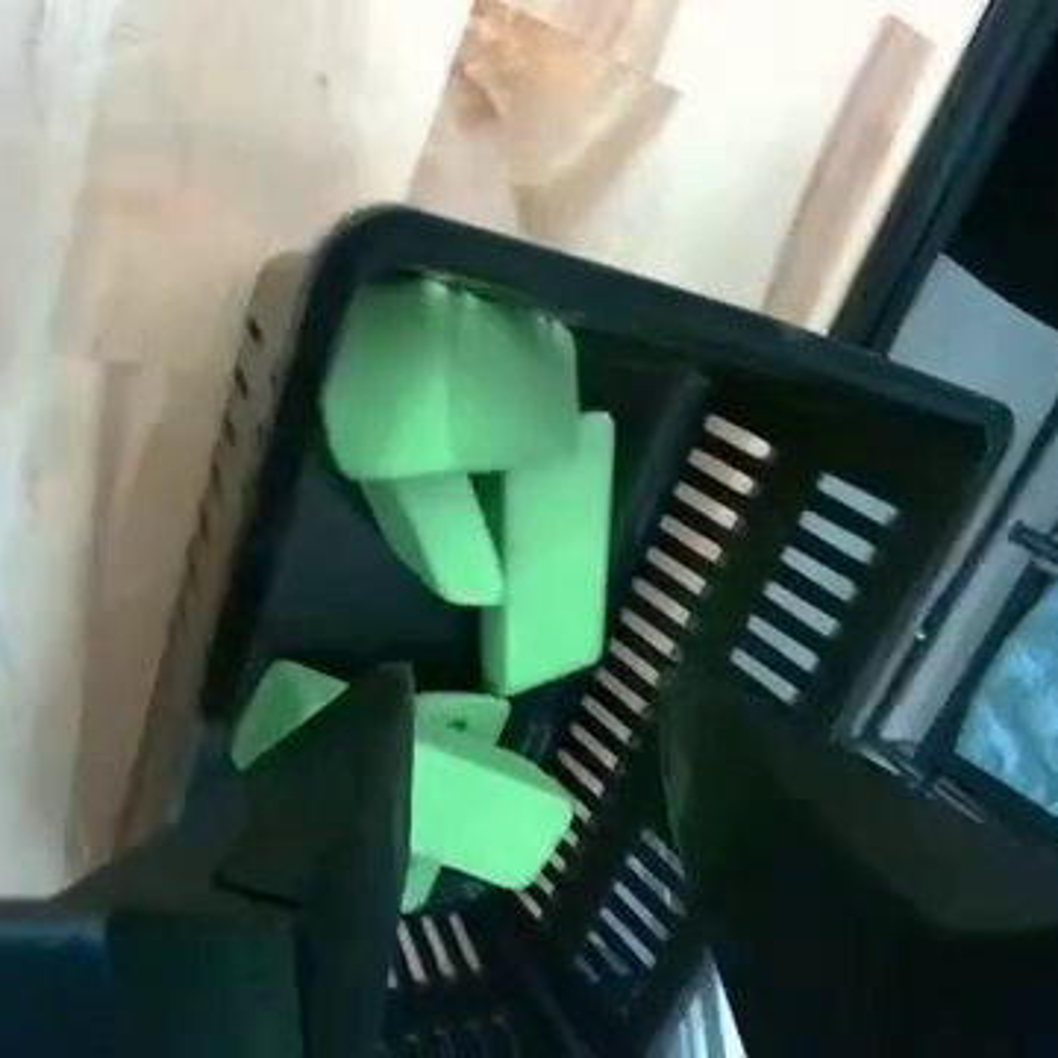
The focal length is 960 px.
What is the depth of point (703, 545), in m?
0.17
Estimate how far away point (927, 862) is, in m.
0.06
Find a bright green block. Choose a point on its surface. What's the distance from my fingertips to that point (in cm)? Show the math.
Where the fingertips would meet: at (540, 704), depth: about 11.0 cm
Bright green block: at (427, 512), depth: about 14.2 cm
Ahead = object depth - fingertip depth = 14.2 - 11.0 = 3.2 cm
Right of the fingertips: about -1.4 cm
Down from the fingertips: about -2.3 cm
Distance = sqrt(ahead^2 + right^2 + down^2) = sqrt(3.2^2 + (-1.4)^2 + (-2.3)^2) = 4.2 cm
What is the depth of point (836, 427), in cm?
15.4
